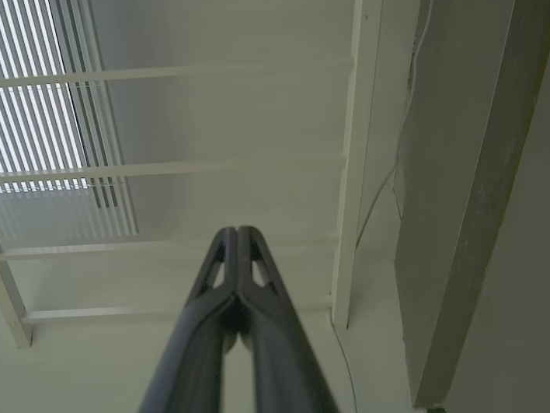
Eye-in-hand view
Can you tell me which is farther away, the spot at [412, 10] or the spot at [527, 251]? the spot at [412, 10]
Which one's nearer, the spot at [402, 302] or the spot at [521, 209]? the spot at [521, 209]
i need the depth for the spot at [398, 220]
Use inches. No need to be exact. 43 in
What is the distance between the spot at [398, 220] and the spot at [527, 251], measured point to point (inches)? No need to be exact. 17 in
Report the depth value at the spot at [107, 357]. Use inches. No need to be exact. 37 in
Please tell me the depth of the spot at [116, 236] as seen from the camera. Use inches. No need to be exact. 41 in
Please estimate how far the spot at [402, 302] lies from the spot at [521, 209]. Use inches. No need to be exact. 16 in
